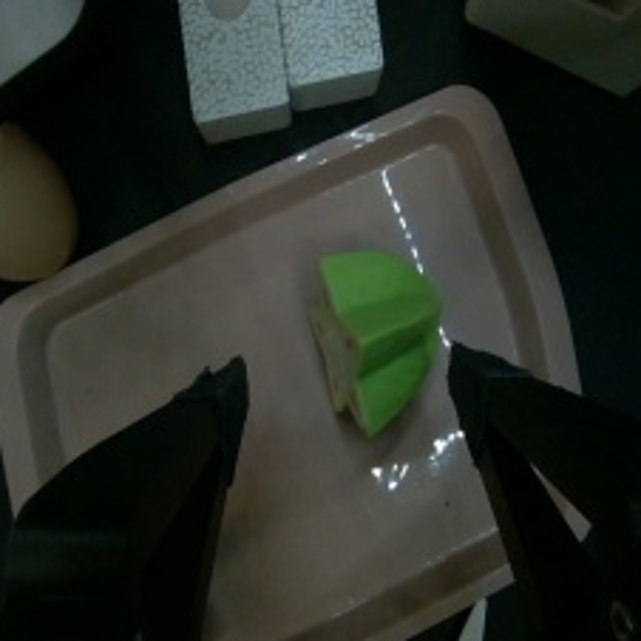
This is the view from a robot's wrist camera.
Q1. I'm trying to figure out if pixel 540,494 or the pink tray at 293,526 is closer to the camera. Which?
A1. pixel 540,494

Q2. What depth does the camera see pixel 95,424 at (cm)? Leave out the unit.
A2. 19.6

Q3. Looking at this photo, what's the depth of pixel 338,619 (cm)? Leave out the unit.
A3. 19.0

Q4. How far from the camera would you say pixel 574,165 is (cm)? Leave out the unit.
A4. 20.0

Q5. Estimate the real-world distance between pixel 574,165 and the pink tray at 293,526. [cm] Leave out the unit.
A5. 17.5

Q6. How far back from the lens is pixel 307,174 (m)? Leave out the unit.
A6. 0.190

